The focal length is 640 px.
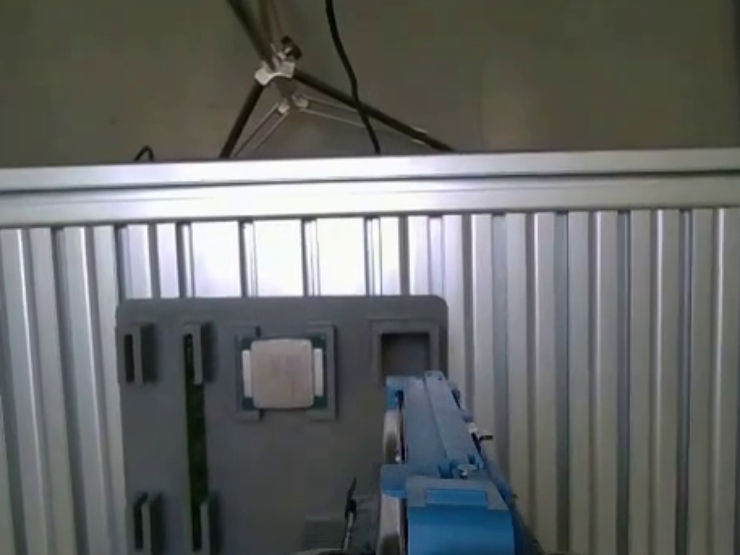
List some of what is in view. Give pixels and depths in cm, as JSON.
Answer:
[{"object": "disk", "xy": [433, 482], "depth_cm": 12.5}]

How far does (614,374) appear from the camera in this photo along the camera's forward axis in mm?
404

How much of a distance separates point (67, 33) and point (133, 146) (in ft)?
0.790

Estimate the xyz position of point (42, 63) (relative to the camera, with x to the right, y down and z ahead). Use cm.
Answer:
(-60.2, -39.2, 121.7)

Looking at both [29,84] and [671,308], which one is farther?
[29,84]

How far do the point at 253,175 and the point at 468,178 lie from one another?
134mm

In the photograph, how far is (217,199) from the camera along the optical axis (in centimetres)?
40.5

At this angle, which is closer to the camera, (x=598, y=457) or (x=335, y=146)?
(x=598, y=457)

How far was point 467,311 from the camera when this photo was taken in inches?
15.95

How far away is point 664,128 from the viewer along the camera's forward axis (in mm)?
1188

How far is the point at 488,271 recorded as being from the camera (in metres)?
0.405

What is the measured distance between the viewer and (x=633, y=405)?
40.4 centimetres

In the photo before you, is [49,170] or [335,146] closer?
[49,170]

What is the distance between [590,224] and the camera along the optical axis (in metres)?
0.407

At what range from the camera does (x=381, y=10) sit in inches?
47.21

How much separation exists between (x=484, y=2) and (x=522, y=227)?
0.930 metres

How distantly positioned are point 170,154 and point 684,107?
95.0 cm

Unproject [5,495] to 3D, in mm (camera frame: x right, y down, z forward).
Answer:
(-235, 141, 404)
